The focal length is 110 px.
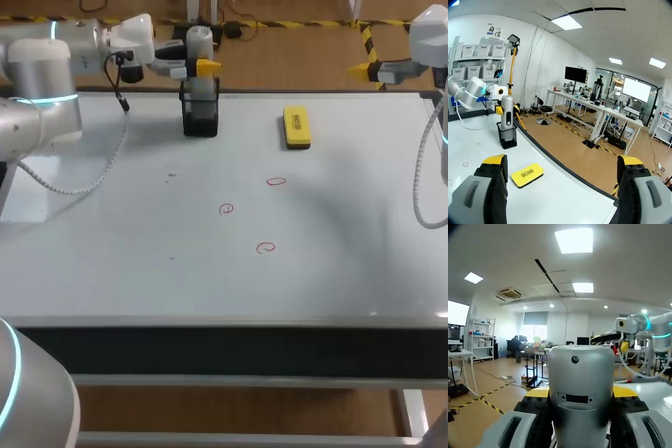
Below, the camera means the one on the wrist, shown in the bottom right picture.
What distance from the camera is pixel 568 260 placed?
194.8 centimetres

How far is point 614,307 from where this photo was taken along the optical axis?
400.4 centimetres

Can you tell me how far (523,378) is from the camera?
2268mm

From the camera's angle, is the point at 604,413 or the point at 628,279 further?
the point at 628,279

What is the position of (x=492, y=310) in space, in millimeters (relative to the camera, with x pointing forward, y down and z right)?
(4224, -1126, -3139)

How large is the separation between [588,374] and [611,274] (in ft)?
9.27

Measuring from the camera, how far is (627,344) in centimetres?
31.5

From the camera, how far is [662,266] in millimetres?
1150

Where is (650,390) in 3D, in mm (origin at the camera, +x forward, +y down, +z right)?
(348, 273, 425)

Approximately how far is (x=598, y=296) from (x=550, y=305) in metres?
2.06

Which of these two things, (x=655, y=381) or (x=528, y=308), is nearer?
(x=655, y=381)

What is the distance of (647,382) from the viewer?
0.46m

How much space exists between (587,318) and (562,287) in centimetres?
215.2

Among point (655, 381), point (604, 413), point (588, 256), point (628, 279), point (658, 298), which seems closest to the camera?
point (604, 413)

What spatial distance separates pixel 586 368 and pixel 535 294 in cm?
420.0

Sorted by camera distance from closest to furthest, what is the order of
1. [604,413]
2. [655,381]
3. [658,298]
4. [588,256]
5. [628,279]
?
[604,413], [655,381], [588,256], [628,279], [658,298]

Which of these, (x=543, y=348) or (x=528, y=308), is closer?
(x=543, y=348)

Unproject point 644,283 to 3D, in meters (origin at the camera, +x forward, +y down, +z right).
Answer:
(2.010, -1.462, 2.138)

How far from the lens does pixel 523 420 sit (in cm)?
5.4

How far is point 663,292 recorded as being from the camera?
6.593ft

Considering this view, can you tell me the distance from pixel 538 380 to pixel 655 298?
14.415ft

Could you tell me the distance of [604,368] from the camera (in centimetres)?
7.0

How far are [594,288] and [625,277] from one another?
3.671ft
